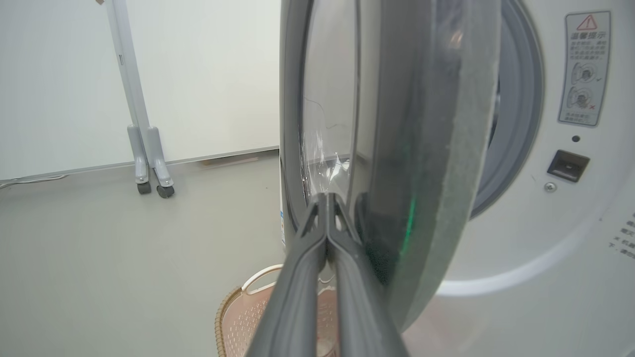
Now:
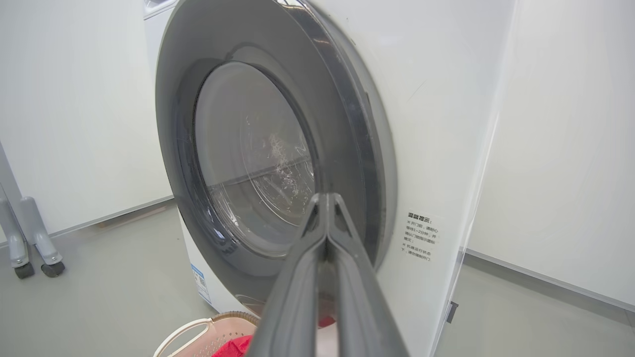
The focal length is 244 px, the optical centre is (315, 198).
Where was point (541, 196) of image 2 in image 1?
out of view
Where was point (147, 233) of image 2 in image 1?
[241, 178]
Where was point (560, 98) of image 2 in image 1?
out of view
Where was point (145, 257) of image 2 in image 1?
[237, 197]
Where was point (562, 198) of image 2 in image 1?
out of view
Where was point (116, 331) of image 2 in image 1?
[208, 254]
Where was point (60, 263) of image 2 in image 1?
[171, 187]
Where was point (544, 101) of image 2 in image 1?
out of view
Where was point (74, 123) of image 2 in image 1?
[197, 64]
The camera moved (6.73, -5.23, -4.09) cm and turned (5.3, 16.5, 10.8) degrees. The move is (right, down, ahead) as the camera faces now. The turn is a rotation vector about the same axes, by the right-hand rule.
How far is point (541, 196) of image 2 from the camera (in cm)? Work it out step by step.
Same point in image 1: out of view, so can't triangulate
Depth ≈ 62.9 cm
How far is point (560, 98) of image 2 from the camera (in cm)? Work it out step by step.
Same point in image 1: out of view, so can't triangulate
Depth ≈ 54.0 cm
